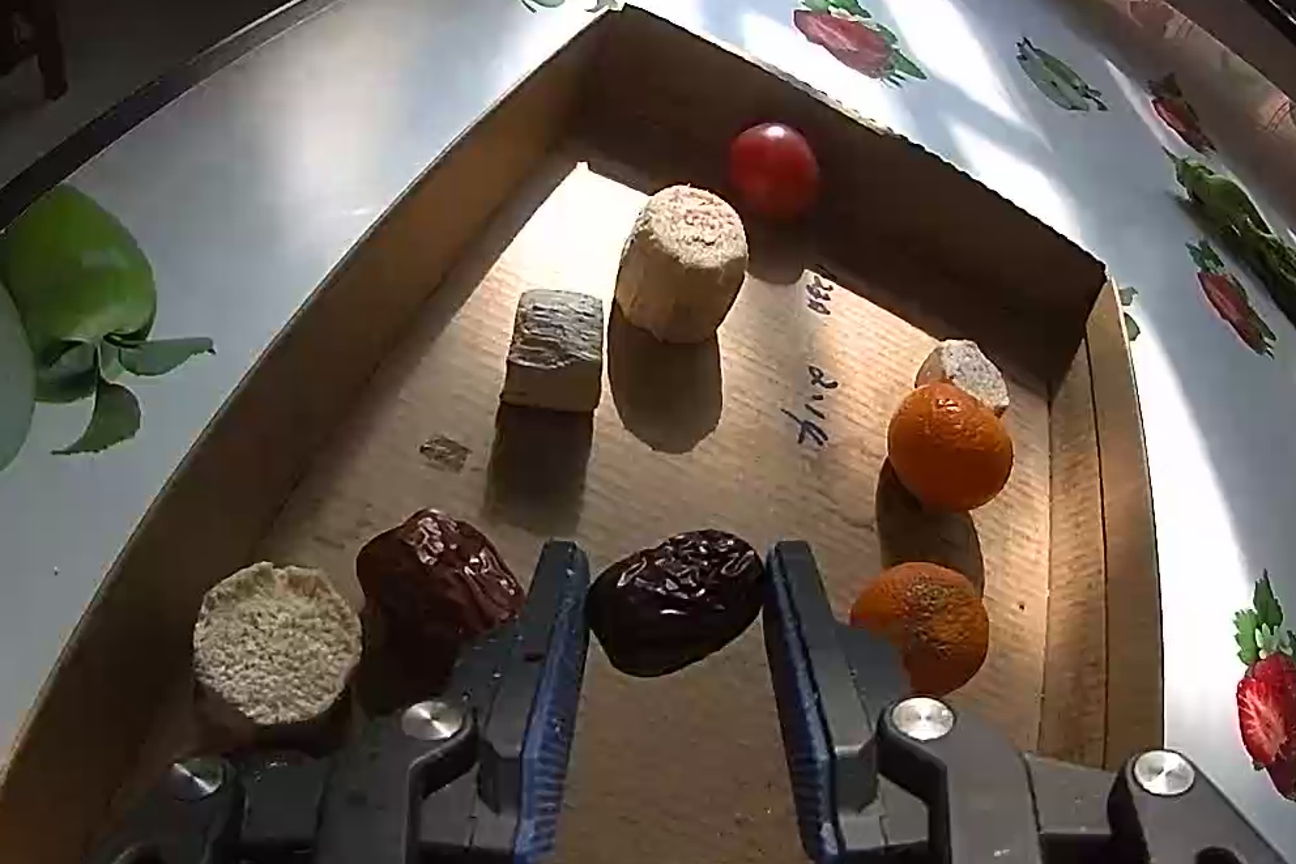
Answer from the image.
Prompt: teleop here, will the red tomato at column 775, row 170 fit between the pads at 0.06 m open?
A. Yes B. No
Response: A

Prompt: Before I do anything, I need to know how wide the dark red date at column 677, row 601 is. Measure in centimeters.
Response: 1.8 cm

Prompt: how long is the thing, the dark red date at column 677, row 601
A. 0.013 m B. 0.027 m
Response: B

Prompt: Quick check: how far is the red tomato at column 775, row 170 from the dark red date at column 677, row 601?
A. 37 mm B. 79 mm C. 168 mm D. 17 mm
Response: C

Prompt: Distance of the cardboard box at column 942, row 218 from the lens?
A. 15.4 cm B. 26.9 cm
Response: B

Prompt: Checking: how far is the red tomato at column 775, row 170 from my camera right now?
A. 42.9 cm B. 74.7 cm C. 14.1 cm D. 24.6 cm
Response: D

